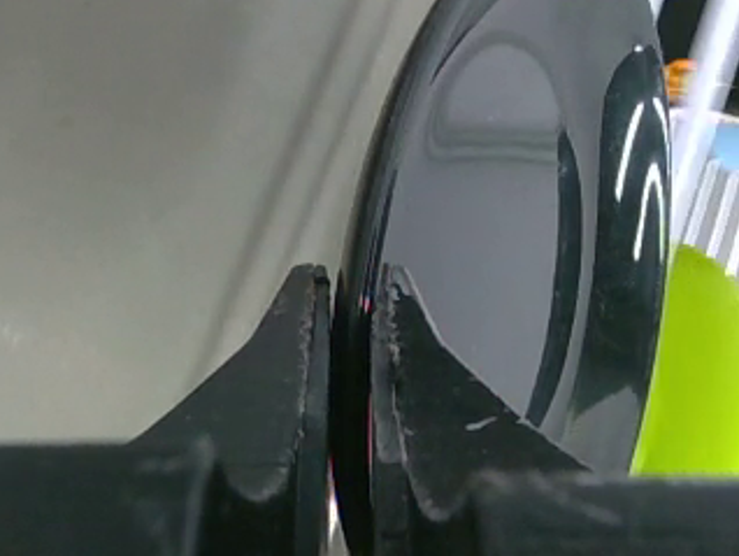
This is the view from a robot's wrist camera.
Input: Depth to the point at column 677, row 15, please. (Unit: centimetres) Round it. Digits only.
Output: 37
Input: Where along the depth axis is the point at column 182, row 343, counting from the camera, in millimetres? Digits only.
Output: 300
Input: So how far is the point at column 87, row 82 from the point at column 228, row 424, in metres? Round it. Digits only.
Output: 0.19
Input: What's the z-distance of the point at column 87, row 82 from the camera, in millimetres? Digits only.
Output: 252
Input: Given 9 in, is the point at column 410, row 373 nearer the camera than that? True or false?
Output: True.
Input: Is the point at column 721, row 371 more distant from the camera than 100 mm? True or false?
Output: True.
